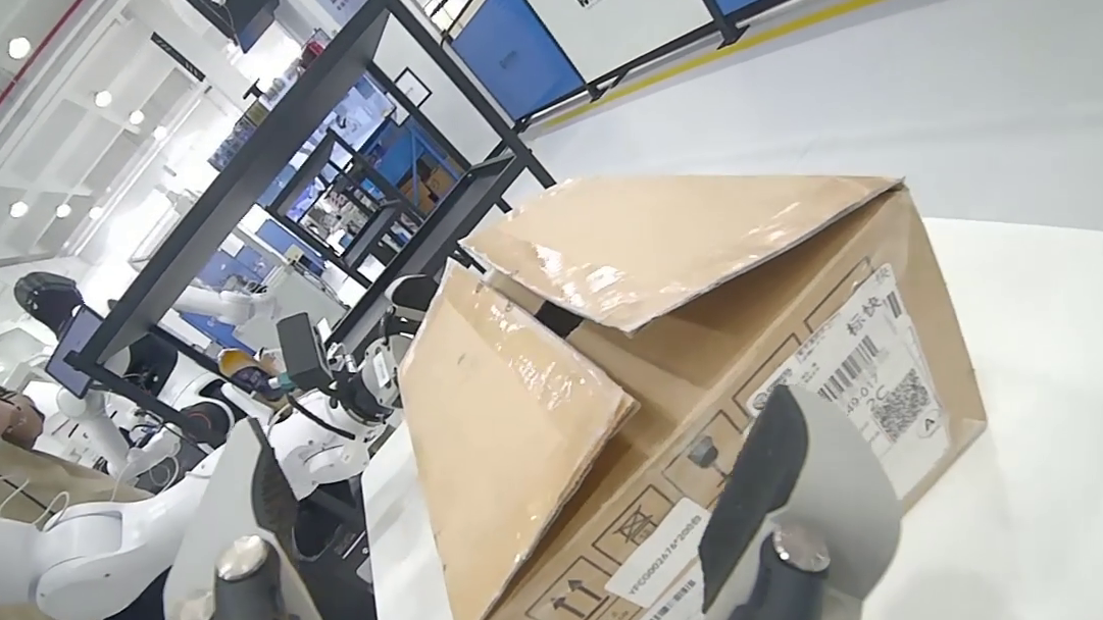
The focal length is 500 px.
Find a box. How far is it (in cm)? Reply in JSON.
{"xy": [565, 547], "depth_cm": 18.5}
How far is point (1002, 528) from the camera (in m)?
0.22
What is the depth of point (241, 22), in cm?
297.4
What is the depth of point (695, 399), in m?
0.18
